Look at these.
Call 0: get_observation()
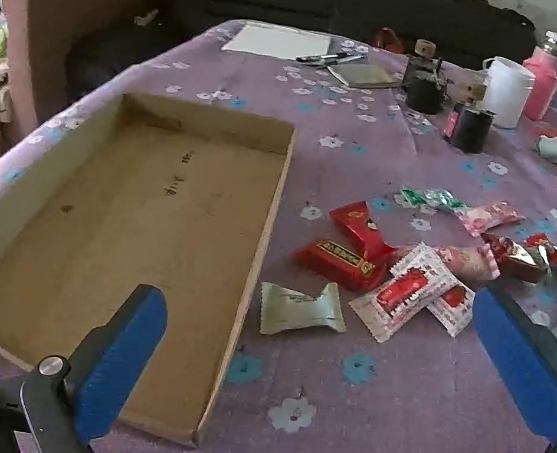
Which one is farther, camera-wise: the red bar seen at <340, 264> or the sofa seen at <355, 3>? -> the sofa
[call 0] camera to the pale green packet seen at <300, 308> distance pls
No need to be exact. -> 23 centimeters
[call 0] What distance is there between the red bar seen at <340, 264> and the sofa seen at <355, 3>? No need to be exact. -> 147 centimeters
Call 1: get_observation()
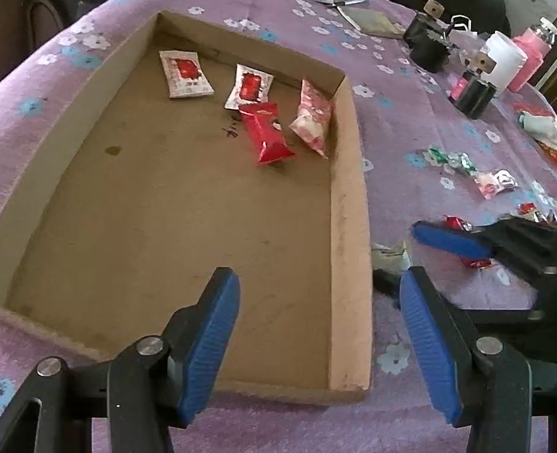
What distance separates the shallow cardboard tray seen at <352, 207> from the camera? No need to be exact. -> 25 centimeters
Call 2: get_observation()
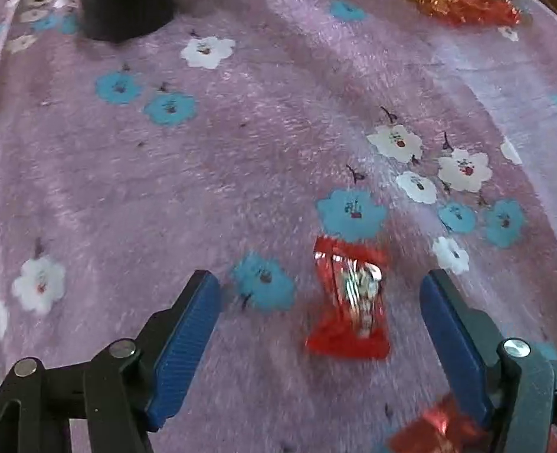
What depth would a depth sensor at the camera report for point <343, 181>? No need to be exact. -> 15 centimeters
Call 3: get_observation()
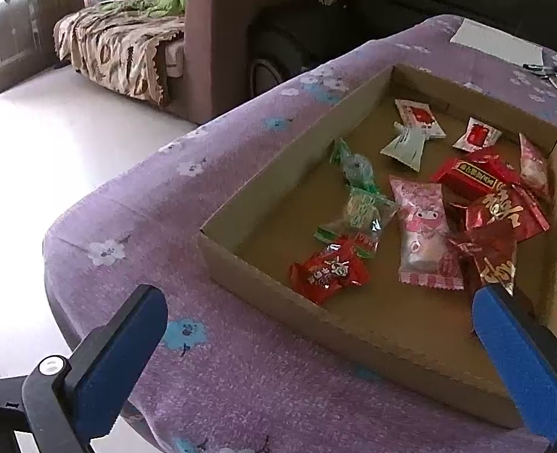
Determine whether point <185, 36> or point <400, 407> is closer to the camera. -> point <400, 407>
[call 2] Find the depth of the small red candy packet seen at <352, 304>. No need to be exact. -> 12 centimeters
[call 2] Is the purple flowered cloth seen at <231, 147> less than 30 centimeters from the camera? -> yes
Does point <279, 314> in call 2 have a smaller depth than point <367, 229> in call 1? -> yes
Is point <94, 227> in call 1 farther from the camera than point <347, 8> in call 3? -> no
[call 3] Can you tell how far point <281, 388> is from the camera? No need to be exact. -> 16 centimeters
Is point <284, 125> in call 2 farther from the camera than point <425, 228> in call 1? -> no
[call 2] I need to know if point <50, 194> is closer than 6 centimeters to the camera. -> no
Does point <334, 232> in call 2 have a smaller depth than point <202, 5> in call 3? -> yes
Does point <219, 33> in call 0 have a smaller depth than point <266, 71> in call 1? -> no
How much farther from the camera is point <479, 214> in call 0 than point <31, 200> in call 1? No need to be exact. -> 14 centimeters
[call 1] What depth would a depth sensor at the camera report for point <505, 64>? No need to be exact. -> 50 centimeters
